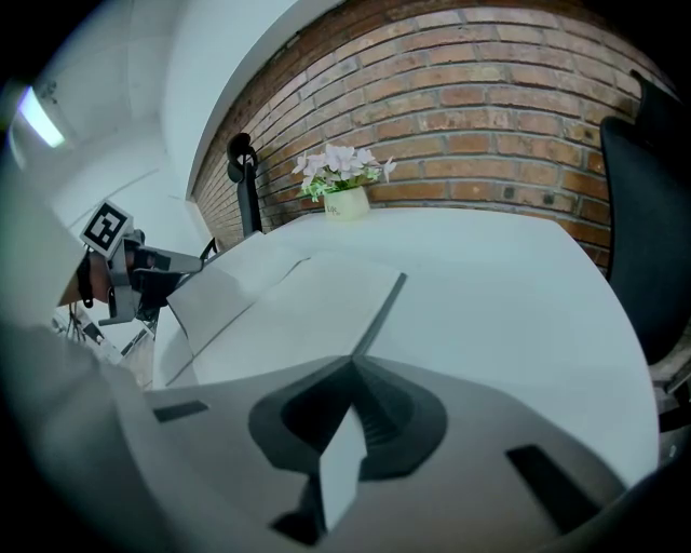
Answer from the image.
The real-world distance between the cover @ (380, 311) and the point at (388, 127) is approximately 490 millimetres.
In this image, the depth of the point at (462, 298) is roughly 137 millimetres.
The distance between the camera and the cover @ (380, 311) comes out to 153 millimetres.
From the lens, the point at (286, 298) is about 196 millimetres away.
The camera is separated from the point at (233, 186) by 958 millimetres.
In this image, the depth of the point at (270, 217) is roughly 906 millimetres.
